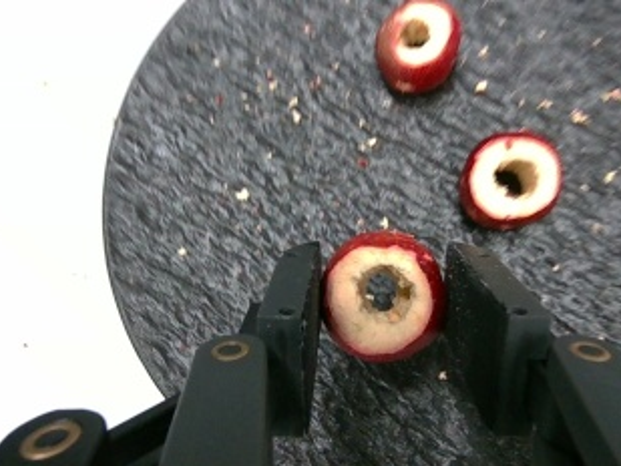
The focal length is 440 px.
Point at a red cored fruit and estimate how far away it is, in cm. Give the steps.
Location: (398, 270)
Endpoints: (383, 231), (383, 360)
Apparent size = 360 - 231 = 129 px
Physical size ~ 2.5 cm
Depth = focal length * physical size / apparent size = 440 * 2.5 / 129 = 8.5 cm
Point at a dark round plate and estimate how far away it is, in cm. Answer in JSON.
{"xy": [252, 171], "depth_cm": 16.0}
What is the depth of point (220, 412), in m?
0.053
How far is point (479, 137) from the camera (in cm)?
15.0
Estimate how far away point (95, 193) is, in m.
0.181
